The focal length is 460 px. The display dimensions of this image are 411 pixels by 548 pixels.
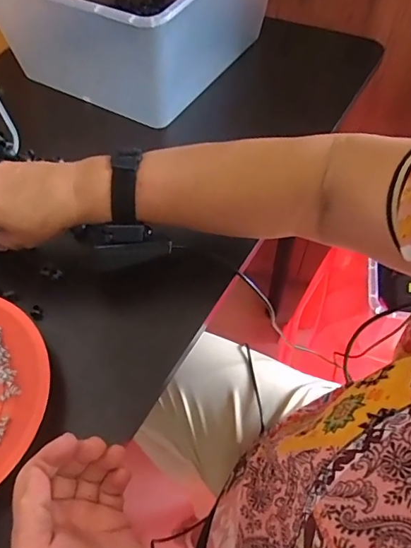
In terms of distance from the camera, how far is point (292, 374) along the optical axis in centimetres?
57.7

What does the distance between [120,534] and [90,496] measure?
3.5 cm

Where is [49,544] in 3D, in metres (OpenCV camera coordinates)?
(-0.085, 0.148, 0.237)

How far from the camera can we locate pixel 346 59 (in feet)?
2.445

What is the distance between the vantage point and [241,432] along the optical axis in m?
0.514

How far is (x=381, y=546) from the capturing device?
206mm

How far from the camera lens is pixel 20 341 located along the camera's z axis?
0.381 m

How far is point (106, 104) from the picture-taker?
584 millimetres

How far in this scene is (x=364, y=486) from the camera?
0.225m

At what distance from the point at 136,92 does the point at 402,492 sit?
1.595 ft

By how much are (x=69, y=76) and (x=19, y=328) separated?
35.5 centimetres

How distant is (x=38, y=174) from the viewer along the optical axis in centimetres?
38.5

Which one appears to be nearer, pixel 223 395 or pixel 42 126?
pixel 223 395

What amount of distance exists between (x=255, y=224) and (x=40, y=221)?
0.184 m

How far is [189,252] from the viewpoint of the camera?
0.438 meters

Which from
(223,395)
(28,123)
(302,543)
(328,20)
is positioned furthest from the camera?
(328,20)

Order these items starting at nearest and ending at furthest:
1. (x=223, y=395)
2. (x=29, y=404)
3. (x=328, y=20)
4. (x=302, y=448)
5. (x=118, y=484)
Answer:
(x=302, y=448) → (x=118, y=484) → (x=29, y=404) → (x=223, y=395) → (x=328, y=20)

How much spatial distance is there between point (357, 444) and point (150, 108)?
44.7 centimetres

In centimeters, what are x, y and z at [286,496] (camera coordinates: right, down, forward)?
(5.1, 14.3, 29.4)

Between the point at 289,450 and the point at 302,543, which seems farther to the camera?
the point at 289,450

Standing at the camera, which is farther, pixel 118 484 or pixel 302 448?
pixel 118 484

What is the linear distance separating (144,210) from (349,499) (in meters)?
0.262

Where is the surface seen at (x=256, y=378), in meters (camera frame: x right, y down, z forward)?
(0.059, 0.125, 0.550)
